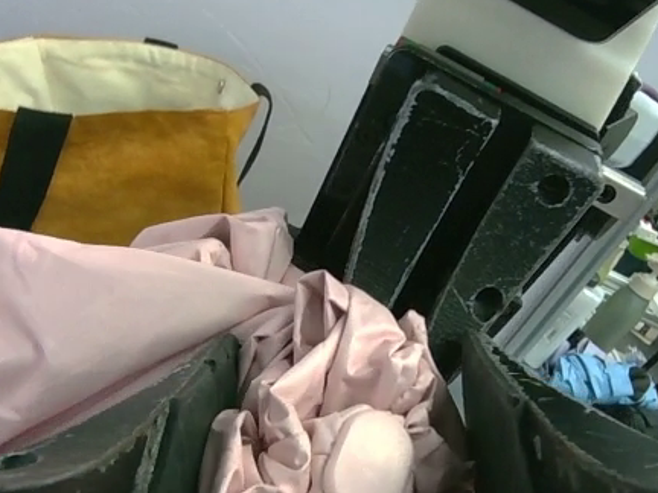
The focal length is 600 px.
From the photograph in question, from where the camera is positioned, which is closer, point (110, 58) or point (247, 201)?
point (110, 58)

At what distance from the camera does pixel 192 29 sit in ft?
2.304

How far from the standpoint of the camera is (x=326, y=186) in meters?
0.172

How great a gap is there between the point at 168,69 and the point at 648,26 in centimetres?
55.9

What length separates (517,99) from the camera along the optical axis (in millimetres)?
149

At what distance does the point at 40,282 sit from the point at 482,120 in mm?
117

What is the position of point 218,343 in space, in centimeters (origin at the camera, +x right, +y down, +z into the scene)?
(-2.5, 2.2, 13.7)

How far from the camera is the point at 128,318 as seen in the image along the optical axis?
0.496 feet

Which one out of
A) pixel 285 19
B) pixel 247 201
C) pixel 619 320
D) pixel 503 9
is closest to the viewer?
pixel 503 9

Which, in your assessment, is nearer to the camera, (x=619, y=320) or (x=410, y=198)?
(x=410, y=198)

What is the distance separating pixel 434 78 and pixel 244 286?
0.068 metres

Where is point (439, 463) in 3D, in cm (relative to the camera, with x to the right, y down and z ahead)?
(2.1, 4.2, 11.2)

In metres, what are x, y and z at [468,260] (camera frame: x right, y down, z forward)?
(0.035, 0.004, 0.150)

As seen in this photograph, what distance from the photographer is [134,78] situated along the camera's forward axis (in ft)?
2.062

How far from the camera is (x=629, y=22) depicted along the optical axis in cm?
13.2

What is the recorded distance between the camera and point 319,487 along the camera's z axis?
10.1cm

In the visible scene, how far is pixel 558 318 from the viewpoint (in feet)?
2.744

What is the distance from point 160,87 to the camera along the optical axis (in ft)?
2.086

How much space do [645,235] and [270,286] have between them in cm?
127.3

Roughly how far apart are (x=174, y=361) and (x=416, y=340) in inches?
2.45

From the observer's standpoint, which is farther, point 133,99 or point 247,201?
point 247,201

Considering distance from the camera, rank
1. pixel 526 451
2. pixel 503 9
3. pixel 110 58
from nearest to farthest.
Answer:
pixel 526 451 → pixel 503 9 → pixel 110 58

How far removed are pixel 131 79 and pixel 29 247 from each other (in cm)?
51.3
